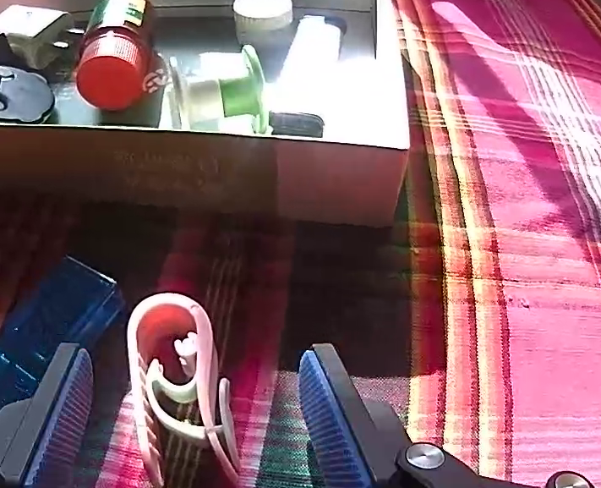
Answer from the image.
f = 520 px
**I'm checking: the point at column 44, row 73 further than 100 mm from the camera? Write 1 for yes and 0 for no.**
1

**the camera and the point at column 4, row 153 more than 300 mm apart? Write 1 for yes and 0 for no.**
0

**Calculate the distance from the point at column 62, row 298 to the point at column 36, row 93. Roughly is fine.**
110 mm

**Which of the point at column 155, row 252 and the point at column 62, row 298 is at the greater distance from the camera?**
the point at column 155, row 252

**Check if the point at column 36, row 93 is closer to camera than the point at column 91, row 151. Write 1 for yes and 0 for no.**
0

